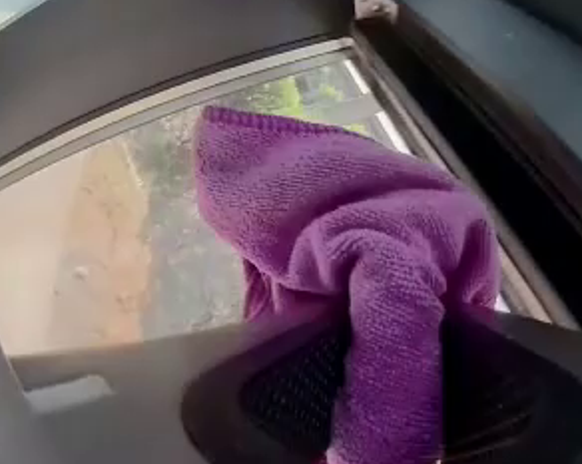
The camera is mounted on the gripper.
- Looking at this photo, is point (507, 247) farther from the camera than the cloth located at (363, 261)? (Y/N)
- Y.
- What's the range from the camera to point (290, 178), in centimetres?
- Roughly 10.3 cm.
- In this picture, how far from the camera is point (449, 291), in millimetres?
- Its depth is about 90 mm.
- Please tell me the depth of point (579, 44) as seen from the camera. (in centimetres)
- 8.4 cm, roughly.
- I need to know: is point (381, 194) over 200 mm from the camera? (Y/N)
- N.
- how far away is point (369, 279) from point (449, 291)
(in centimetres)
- 2.9 cm
